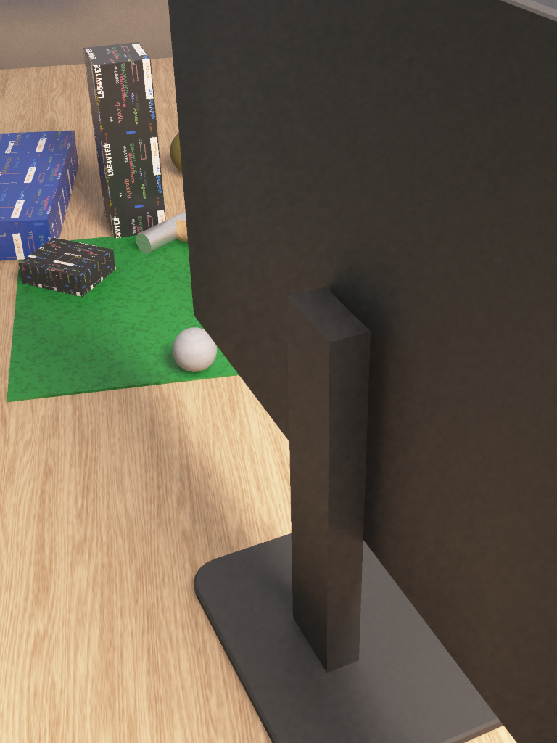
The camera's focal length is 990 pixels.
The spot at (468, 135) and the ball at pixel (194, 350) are 0.59 meters apart.
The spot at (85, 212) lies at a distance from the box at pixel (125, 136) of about 0.17 meters.
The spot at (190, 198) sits 0.79 meters from the camera.
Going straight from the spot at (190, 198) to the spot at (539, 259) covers 0.45 meters.
